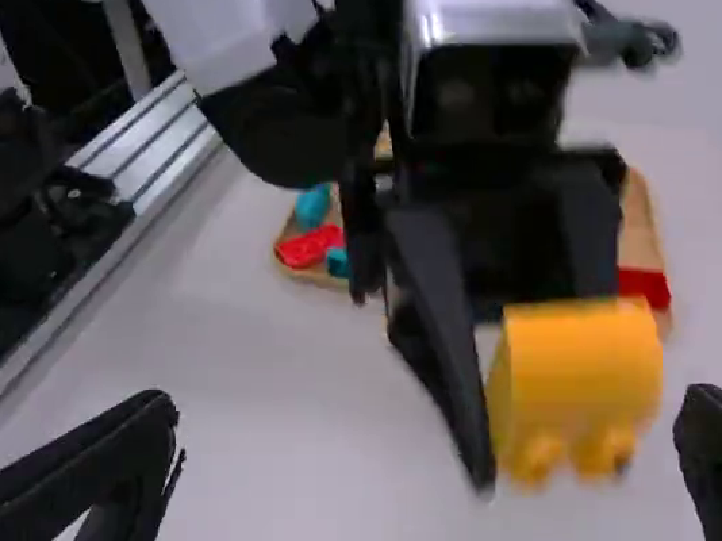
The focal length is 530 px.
The TCP must translate sideways to align with the held block at (580, 380), by 3cm right.
